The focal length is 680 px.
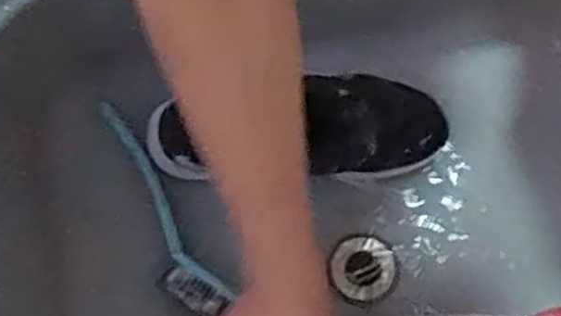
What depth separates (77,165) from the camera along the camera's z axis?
0.558m

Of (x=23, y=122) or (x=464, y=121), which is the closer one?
(x=23, y=122)

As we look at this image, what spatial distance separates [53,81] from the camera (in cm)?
53.9

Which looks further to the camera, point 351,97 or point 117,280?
point 351,97

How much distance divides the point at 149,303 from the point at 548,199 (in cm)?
36.7

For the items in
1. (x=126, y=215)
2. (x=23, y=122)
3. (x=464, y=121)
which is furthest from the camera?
(x=464, y=121)

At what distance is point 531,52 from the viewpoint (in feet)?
2.066

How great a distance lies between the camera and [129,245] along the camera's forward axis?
0.579m

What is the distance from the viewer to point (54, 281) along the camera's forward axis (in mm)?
542

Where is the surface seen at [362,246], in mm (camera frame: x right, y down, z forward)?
(77, 83, 639)

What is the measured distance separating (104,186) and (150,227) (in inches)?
2.11

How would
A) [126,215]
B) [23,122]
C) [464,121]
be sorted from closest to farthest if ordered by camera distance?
1. [23,122]
2. [126,215]
3. [464,121]

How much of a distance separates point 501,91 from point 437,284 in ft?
0.624

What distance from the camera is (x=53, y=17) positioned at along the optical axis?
1.739 feet

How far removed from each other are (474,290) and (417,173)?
11.9 cm

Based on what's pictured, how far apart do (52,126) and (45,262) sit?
4.18 inches

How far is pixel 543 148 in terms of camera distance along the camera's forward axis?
0.624 metres

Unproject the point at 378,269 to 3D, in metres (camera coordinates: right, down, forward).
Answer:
(0.091, 0.103, 0.632)

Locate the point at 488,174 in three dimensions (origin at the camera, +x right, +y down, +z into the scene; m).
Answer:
(0.195, 0.016, 0.635)

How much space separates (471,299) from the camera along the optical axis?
612 mm

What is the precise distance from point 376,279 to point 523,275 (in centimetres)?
13.3

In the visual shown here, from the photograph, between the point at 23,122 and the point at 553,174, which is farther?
the point at 553,174

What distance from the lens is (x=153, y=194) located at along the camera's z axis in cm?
59.8
